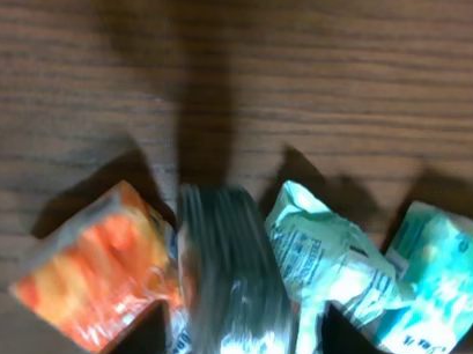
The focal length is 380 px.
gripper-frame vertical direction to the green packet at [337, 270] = down
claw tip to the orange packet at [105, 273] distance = 0.061 m
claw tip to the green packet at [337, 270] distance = 0.067 m
